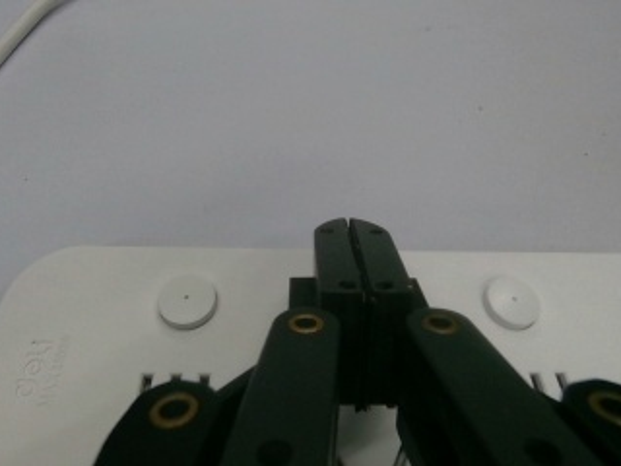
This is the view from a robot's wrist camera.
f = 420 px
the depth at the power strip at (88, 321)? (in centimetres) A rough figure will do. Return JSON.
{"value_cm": 10}
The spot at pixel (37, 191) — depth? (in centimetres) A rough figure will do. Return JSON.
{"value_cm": 16}
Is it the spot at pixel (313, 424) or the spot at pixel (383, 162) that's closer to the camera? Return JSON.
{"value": "spot at pixel (313, 424)"}
